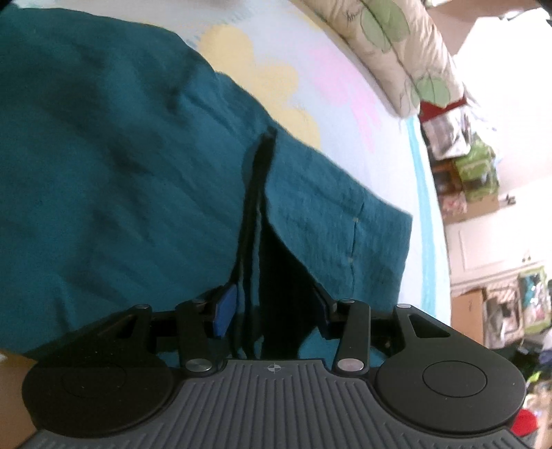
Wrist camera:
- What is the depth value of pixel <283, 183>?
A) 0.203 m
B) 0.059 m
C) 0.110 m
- A
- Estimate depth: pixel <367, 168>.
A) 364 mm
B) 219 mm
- A
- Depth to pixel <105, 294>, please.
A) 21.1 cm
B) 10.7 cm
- B
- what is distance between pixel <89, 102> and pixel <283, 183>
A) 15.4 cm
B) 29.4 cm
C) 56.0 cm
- A
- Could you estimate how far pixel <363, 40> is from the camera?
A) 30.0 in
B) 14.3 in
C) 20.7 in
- C
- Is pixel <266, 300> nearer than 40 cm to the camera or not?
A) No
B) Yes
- B
